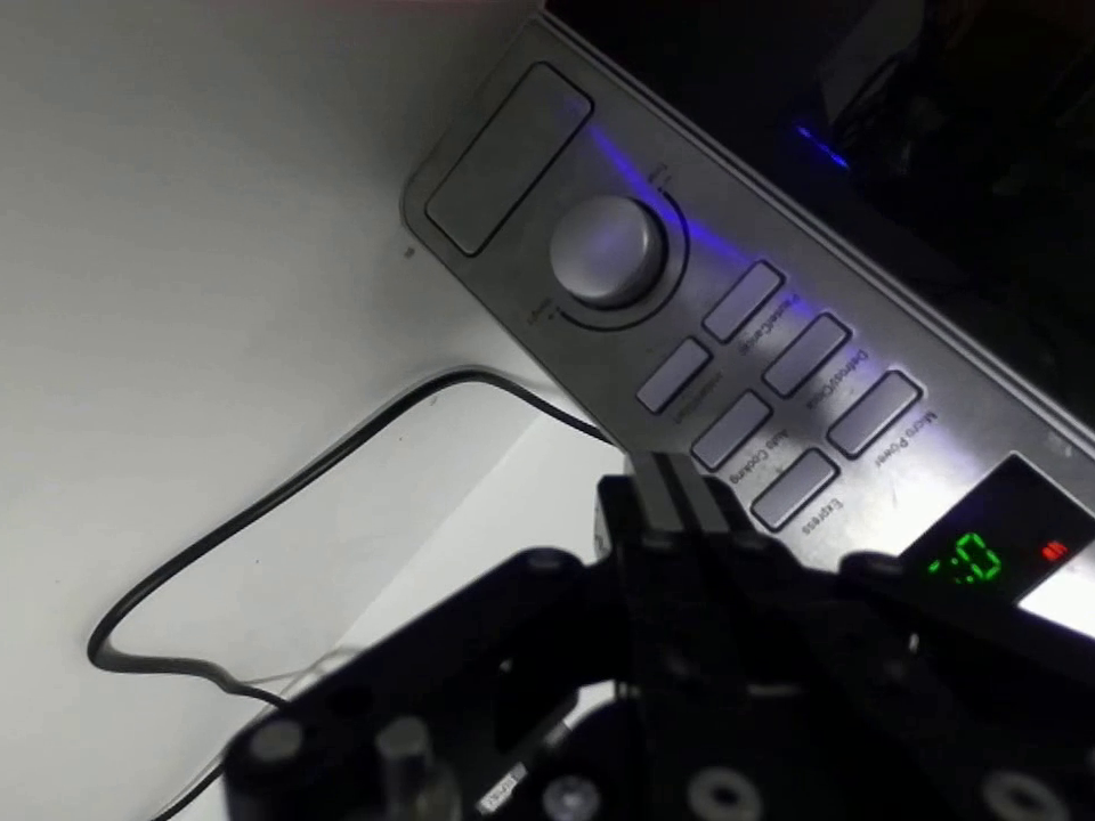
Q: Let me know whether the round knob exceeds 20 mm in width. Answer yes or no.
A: yes
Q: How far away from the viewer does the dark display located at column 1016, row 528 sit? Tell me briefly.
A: Estimated at 181 mm.
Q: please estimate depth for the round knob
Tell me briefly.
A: Estimated at 218 mm.
